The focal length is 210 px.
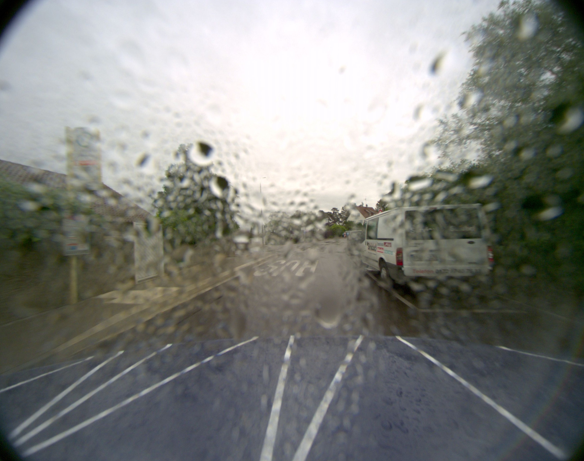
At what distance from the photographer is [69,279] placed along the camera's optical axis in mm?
4148

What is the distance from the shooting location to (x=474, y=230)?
4.58m

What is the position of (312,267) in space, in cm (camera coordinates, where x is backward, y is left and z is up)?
(-940, -93, -172)

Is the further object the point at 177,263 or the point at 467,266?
the point at 177,263

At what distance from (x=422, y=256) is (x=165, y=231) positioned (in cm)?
777

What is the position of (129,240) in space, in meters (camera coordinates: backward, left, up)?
(-5.81, 4.60, -0.28)

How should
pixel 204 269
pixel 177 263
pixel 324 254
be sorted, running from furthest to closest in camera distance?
1. pixel 324 254
2. pixel 204 269
3. pixel 177 263

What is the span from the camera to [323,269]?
875 centimetres

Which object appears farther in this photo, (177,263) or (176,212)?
(176,212)

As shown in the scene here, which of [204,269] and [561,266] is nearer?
[561,266]

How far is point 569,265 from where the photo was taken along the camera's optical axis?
4.40 meters

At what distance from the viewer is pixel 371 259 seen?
613 centimetres

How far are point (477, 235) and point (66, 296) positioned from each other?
838 centimetres

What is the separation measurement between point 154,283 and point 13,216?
3.91 metres

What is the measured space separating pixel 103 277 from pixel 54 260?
3.66 ft

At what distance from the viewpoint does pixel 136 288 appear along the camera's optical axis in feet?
20.2

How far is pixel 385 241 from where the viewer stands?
4.94 metres

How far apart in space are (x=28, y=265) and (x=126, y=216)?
12.2m

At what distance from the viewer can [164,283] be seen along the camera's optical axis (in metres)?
6.65

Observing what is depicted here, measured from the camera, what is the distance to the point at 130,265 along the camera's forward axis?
5.79 m

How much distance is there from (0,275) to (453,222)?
29.8ft

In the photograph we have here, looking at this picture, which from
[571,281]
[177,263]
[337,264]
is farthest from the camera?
[337,264]

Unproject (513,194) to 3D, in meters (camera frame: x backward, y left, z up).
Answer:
(-5.30, -5.73, 0.93)
